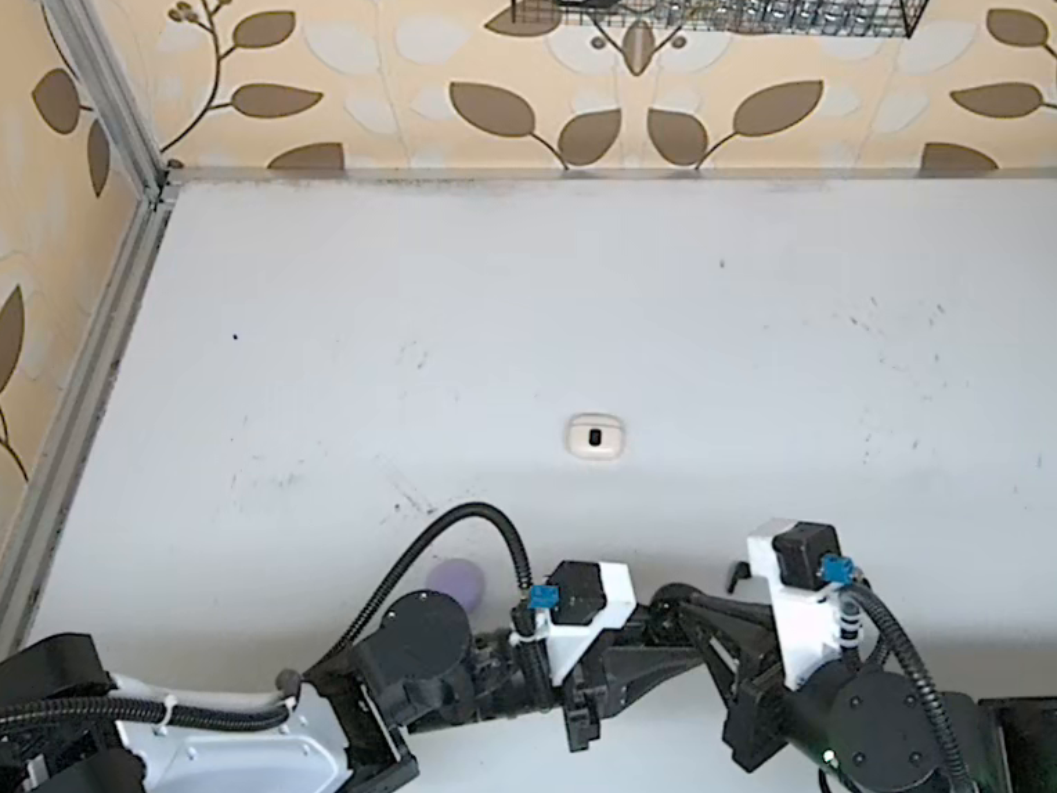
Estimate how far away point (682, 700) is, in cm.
69.9
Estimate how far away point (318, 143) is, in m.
1.23
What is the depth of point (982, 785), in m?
0.49
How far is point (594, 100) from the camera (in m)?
1.18
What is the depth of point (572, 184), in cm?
122.2
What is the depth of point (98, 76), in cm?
113.6
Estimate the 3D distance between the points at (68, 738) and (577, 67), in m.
0.83
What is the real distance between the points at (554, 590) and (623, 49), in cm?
68.2
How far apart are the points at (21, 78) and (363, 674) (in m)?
0.76
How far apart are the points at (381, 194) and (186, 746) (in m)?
0.79
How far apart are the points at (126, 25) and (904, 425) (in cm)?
92.2
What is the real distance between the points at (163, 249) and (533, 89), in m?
0.46
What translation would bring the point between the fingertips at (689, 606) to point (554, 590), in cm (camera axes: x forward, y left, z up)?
-6.9, 9.0, 3.2
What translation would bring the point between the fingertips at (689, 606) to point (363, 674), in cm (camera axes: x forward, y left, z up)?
-8.5, 20.3, -1.3
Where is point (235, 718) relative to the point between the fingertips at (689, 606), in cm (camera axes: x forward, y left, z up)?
-13.5, 26.2, -1.8
